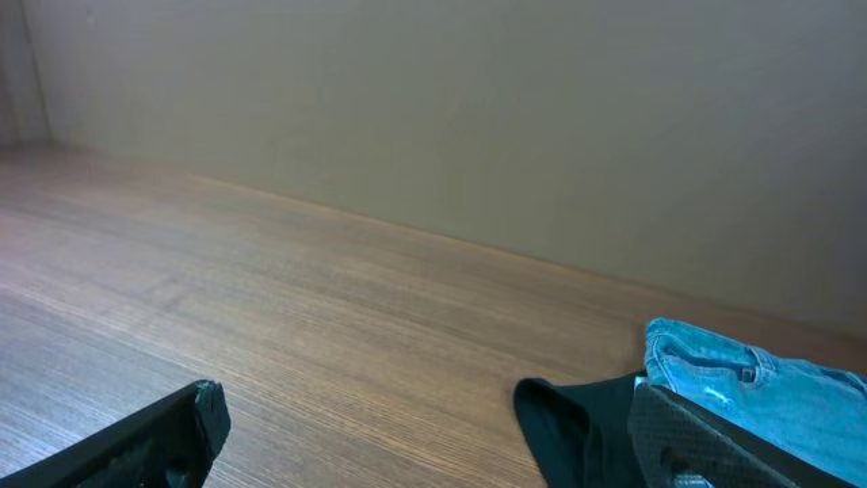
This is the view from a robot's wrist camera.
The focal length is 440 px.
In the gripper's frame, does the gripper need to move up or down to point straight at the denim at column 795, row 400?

down

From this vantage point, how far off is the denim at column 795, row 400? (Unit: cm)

35

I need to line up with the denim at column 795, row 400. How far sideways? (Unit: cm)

right 29

